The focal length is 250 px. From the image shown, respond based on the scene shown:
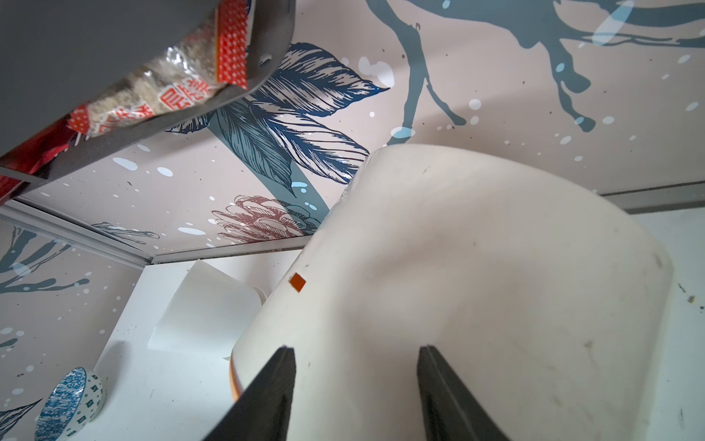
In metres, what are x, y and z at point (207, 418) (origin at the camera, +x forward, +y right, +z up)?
(0.398, -0.236, -0.301)

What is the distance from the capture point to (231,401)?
39.5 centimetres

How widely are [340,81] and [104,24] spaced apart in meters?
0.23

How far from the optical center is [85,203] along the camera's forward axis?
0.53 m

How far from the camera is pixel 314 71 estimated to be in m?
0.27

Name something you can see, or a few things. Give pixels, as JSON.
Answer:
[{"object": "chest", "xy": [496, 266]}]

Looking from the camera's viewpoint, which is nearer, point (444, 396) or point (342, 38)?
point (444, 396)

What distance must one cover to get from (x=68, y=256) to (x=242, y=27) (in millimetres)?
837

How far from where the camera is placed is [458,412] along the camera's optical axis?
2.65 inches

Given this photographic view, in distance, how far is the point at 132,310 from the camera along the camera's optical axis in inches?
24.04

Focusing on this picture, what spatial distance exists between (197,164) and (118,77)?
0.36 meters

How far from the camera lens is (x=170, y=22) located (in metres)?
0.07

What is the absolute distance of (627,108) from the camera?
26.8 centimetres

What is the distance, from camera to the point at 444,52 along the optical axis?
246 mm

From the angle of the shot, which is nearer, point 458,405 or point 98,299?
point 458,405

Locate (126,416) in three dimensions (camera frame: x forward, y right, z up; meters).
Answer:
(0.464, -0.428, -0.348)

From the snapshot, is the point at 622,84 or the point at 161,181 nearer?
the point at 622,84

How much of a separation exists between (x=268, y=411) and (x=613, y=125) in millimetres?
415
